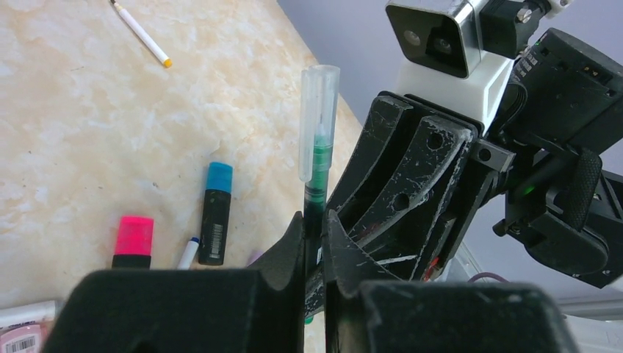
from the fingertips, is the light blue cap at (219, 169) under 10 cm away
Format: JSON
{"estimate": false}
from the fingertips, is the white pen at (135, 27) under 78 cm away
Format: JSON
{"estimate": true}
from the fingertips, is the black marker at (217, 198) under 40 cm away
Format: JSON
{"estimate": true}
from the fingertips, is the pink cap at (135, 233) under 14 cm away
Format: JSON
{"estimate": false}
